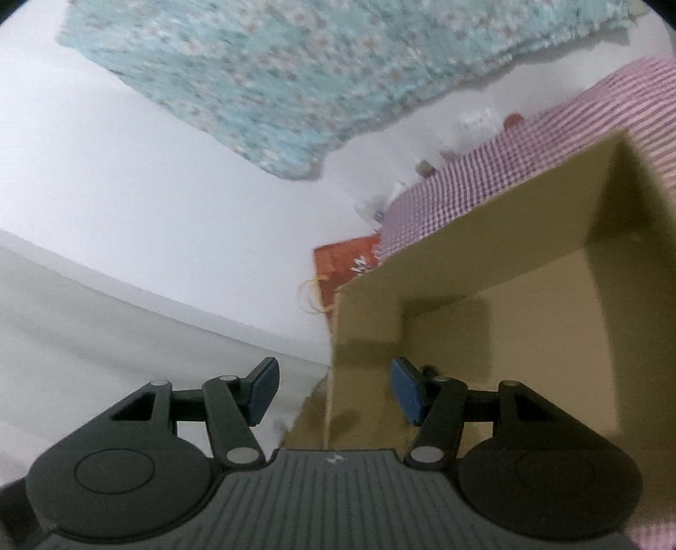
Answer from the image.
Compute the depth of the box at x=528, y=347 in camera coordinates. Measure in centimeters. About 23.1 cm.
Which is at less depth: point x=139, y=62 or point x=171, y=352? Point x=139, y=62.
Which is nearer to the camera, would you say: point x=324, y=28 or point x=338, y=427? Point x=338, y=427.
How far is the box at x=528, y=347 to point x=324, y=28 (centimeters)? About 71.3 cm.
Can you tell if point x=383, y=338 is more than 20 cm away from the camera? Yes.
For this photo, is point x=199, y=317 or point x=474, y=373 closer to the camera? Point x=474, y=373.
